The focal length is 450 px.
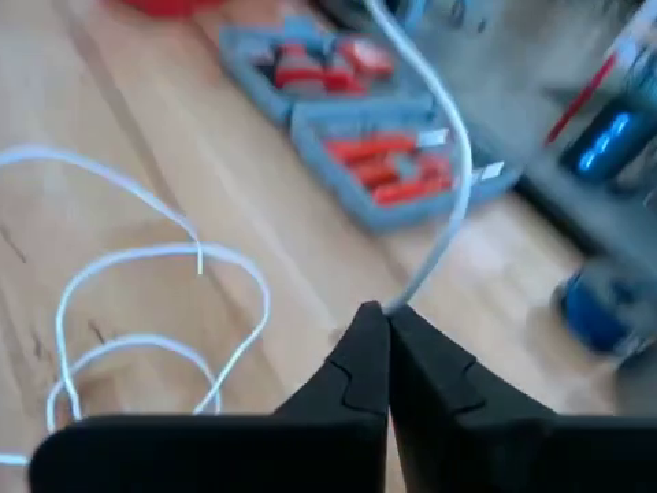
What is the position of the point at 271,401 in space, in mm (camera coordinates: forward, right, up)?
(213, -27, -74)

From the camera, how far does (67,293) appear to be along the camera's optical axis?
216 mm

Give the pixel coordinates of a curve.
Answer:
(464, 171)

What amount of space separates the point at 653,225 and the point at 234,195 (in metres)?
2.793

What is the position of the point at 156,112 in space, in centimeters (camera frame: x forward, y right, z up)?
(33.4, -12.6, 9.9)

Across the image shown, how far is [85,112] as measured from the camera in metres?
0.309

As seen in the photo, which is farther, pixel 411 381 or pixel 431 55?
pixel 431 55

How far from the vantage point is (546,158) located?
2.426 m

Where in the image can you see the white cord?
(426, 266)

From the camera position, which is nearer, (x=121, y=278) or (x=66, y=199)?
(x=121, y=278)

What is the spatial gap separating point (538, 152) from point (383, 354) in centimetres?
268.9

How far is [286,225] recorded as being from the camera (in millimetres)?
296

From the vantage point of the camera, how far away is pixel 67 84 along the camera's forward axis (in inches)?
12.75

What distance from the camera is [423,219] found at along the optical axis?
33.4 cm

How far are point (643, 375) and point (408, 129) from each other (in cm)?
26.2

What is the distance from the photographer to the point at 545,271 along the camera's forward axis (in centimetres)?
32.0

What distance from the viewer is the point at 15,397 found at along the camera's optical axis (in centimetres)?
18.1

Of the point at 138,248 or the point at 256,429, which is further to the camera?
the point at 138,248

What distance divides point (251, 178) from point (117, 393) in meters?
0.174
